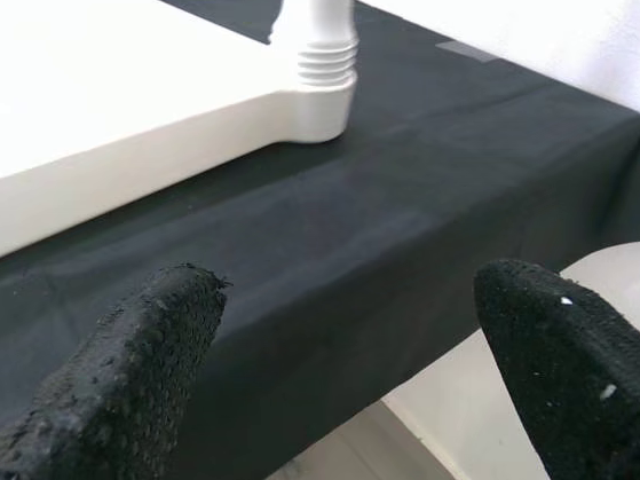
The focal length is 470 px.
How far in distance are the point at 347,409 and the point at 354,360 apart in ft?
0.103

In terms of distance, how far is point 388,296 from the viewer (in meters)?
0.228

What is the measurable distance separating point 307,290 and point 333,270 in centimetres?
1.7

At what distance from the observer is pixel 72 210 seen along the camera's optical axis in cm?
21.0

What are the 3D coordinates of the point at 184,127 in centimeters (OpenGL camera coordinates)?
(-6.9, 5.7, -23.4)

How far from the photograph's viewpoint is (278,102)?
26.5cm

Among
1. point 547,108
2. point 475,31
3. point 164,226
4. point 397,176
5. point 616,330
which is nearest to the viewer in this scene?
point 616,330

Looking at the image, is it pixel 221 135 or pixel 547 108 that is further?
pixel 547 108

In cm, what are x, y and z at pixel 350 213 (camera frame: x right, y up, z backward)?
(1.5, 1.3, -24.0)

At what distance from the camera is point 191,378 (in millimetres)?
84

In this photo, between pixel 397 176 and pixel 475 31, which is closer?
pixel 397 176

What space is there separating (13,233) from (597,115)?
1.343 feet

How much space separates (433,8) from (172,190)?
405mm

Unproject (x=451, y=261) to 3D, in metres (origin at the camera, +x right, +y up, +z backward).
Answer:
(0.071, -0.012, -0.255)

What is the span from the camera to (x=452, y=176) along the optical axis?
280 millimetres

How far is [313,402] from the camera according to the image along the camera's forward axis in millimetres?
219

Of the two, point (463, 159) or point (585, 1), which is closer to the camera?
point (463, 159)

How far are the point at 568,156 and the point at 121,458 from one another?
13.39 inches

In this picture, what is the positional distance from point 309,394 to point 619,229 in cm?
32.8

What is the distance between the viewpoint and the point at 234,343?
17.6 cm

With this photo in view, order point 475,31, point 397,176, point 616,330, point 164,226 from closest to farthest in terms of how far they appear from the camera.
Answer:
point 616,330, point 164,226, point 397,176, point 475,31

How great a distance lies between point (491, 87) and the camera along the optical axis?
39.9cm

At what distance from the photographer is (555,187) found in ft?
1.023
